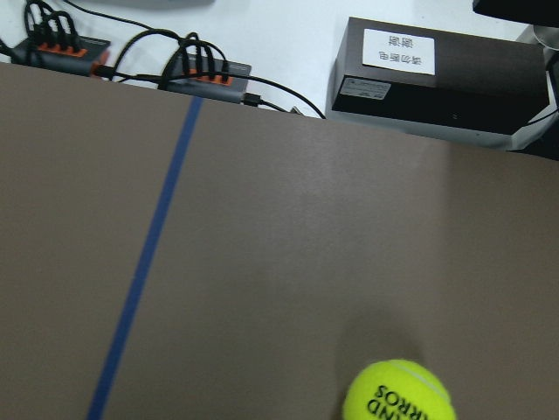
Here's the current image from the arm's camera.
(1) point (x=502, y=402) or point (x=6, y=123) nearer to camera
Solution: point (x=502, y=402)
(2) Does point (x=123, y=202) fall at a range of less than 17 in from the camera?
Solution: yes
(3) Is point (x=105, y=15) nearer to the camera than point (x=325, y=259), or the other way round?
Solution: point (x=325, y=259)
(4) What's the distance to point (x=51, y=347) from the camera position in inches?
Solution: roughly 11.4 in
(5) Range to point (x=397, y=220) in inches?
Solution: roughly 13.4 in
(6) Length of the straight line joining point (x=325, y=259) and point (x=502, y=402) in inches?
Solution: roughly 6.5 in
